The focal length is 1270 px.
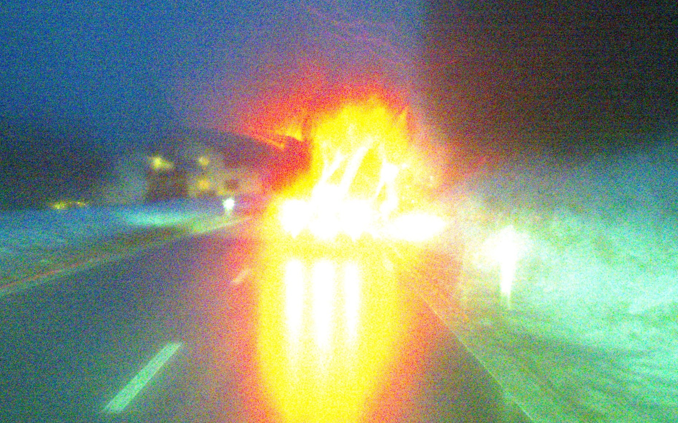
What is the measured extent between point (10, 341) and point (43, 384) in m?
2.75

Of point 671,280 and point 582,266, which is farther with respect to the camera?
point 582,266

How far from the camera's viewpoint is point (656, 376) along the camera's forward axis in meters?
10.0

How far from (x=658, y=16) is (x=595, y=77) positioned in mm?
4764

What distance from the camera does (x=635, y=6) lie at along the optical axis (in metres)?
25.0

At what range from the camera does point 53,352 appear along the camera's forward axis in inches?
459

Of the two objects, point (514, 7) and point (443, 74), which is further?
point (443, 74)

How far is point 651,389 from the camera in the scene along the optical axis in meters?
9.35

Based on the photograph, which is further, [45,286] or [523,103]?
[523,103]

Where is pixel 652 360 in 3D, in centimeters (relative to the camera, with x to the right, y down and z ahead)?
(292, 139, 1189)

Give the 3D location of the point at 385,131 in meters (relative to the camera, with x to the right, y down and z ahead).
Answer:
(2.40, -4.06, 64.97)

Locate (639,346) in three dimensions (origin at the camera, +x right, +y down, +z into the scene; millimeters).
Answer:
(2978, 1333, 12608)

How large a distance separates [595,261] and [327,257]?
1226 centimetres

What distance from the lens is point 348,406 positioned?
881 cm

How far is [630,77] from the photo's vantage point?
2329cm

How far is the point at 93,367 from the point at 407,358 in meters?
2.76

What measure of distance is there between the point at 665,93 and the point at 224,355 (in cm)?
1196

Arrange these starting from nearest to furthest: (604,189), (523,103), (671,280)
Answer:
(671,280)
(604,189)
(523,103)

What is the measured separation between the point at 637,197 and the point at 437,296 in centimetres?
344

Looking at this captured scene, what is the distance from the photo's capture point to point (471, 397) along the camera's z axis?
919cm

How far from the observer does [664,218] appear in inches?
653

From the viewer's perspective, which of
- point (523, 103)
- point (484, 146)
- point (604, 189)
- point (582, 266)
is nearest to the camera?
point (582, 266)

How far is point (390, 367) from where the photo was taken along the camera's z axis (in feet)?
36.0
